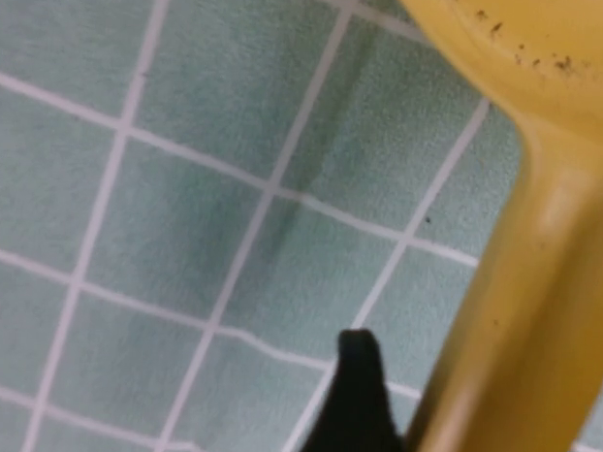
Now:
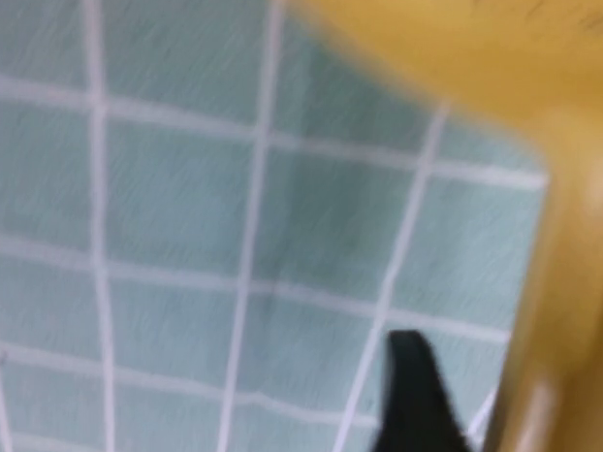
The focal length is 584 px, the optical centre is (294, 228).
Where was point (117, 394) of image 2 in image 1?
[97, 234]
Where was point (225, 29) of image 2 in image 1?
out of view
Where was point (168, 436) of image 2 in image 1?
[146, 305]
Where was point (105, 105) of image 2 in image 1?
out of view
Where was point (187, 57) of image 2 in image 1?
out of view
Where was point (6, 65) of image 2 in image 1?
out of view
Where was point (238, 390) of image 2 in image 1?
[253, 242]
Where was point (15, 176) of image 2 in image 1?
out of view
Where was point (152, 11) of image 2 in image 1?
out of view
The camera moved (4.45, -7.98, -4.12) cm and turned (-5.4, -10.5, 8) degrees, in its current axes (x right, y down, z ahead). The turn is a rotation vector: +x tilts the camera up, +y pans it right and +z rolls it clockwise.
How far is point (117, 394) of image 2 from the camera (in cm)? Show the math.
Match in image 1: (97, 234)
Lens distortion: small
With the camera's turn undone = (97, 234) rotated by (5.4, 10.5, -8) degrees = (209, 199)
Shift in y = 199 − 394 = -195 px
Pixels from centre = 199 − 228 = -29 px
Depth = (focal length × move down − pixels from centre × move ahead) / shift = (584 × (-7.98) − (-29) × (-4.12)) / (-195) = (-4660.32 − 119.48) / (-195) = -4779.8 / (-195) = 24.5 cm
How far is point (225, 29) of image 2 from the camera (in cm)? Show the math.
Match in image 1: out of view, so can't triangulate
Depth ≈ 15.8 cm
